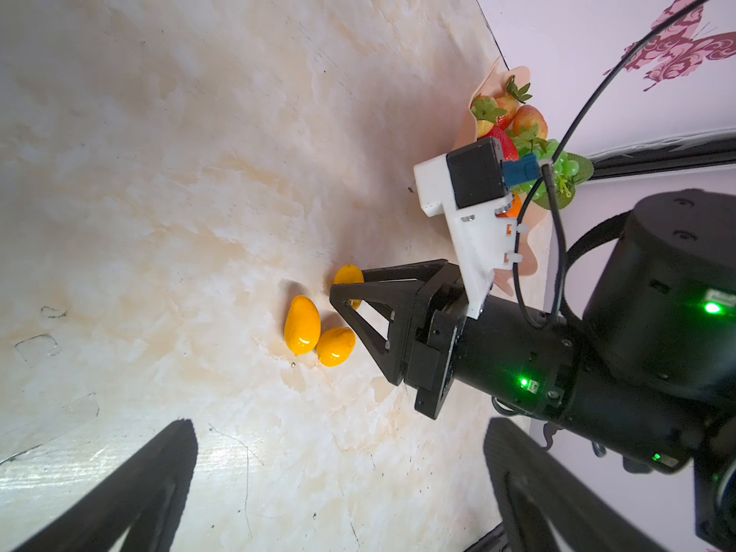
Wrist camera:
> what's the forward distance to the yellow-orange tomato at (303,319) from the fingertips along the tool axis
11.4 centimeters
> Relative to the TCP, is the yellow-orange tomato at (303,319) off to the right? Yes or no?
no
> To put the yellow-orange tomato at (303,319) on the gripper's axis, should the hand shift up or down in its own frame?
down
